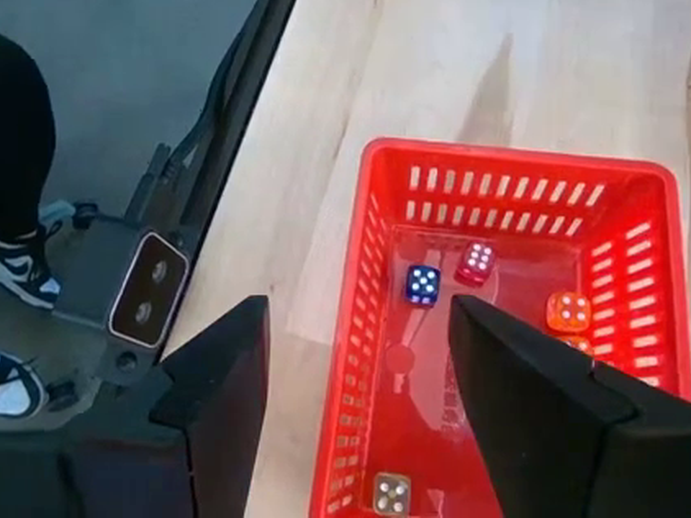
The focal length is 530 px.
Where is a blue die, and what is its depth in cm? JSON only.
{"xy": [424, 274], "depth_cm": 22.9}
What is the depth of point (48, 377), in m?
1.056
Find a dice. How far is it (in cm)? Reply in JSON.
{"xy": [475, 266], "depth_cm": 22.9}
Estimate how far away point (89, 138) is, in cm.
125.6
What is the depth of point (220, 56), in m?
0.301
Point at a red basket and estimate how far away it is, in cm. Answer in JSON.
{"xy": [573, 215], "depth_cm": 22.3}
